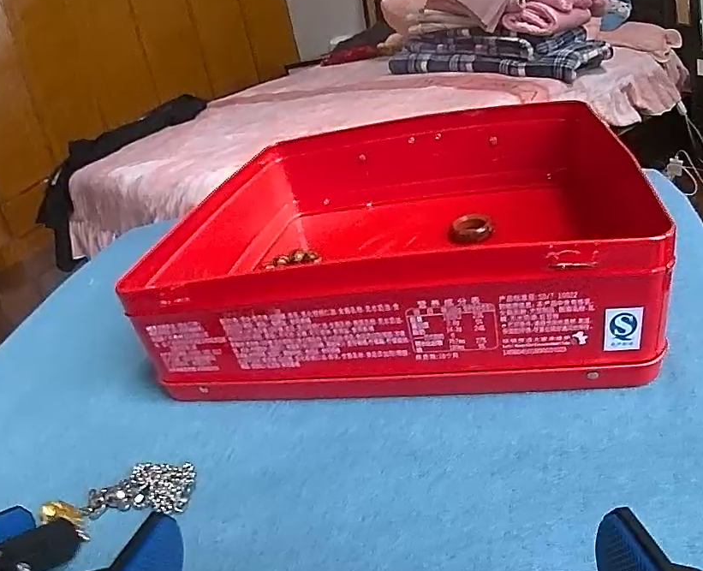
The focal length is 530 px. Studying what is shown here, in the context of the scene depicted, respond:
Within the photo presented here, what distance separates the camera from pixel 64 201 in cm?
170.8

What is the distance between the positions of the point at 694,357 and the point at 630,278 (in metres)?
0.07

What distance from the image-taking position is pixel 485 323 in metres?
0.19

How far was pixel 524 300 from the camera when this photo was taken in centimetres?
18.3

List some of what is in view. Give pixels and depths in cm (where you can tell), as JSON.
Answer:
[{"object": "bed", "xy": [389, 98]}, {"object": "brown ring", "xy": [469, 228]}, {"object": "open red tin", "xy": [407, 339], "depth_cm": 20.4}, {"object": "chain", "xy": [154, 484]}]

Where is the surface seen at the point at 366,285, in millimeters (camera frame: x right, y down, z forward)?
(5, 0, 195)

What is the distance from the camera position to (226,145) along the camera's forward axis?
3.559ft

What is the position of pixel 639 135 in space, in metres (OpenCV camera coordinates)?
(0.892, -0.509, 1.449)

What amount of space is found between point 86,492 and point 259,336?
0.12m

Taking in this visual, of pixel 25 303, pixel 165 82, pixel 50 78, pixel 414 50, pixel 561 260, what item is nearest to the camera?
pixel 561 260

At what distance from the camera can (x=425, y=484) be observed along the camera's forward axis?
17.8 cm

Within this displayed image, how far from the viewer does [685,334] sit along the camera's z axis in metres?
0.21

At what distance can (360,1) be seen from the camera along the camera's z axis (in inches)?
117.87

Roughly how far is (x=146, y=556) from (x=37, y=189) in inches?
128.51

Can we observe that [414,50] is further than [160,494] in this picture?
Yes

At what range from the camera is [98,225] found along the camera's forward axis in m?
1.42

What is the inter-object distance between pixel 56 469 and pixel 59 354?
134 millimetres

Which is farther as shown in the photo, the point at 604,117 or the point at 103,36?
the point at 103,36
